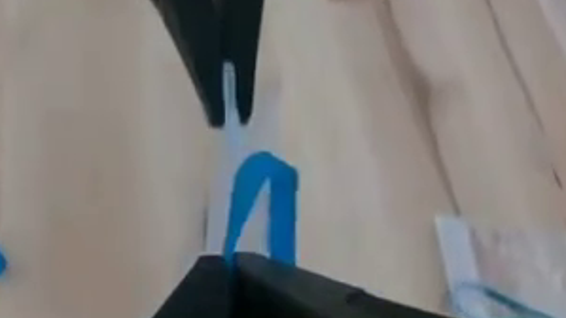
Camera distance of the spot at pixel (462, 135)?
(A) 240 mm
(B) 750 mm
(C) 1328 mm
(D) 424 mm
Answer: D
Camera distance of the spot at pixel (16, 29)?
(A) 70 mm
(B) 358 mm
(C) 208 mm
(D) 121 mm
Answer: B
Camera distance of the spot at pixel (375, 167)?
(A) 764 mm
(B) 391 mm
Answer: B
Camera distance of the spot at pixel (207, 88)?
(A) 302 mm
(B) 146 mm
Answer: B
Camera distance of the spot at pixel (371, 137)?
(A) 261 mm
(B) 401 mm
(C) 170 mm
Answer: B
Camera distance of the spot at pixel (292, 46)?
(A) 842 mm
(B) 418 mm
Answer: B
